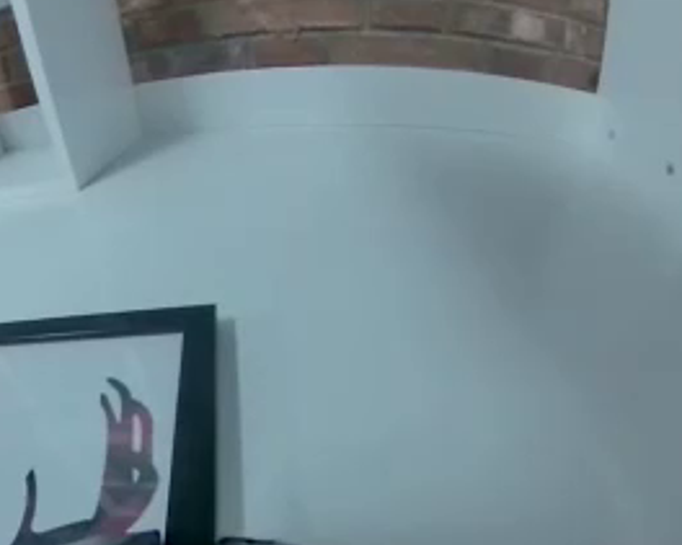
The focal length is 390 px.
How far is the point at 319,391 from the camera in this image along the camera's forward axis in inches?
6.49

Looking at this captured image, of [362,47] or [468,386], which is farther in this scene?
[362,47]

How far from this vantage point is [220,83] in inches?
20.68

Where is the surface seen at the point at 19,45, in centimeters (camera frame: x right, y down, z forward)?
(-50.6, -43.6, 49.2)

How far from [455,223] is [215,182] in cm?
21.2

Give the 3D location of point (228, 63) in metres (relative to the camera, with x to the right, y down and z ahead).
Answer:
(-0.155, -0.339, 0.588)

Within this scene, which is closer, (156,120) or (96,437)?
(96,437)

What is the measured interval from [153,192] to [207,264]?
0.156 metres

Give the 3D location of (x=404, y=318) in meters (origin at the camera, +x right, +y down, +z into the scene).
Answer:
(0.034, 0.024, 0.214)

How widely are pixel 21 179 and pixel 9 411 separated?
385 millimetres

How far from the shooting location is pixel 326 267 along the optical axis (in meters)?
0.245

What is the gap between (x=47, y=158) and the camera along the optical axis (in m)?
0.436

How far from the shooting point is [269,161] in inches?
16.43

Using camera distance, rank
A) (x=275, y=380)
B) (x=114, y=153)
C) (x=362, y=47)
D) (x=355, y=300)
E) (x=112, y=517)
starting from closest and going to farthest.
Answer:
(x=112, y=517)
(x=275, y=380)
(x=355, y=300)
(x=114, y=153)
(x=362, y=47)

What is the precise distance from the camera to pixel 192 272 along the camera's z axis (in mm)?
226

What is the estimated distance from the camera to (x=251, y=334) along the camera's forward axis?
185mm

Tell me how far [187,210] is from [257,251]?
0.095m

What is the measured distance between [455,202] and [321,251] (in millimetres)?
150

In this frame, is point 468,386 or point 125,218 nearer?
point 468,386

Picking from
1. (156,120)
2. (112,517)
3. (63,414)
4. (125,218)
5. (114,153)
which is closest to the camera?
(112,517)

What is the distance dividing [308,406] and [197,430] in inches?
1.92

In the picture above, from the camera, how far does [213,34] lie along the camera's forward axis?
0.561 metres

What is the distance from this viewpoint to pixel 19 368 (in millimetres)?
133
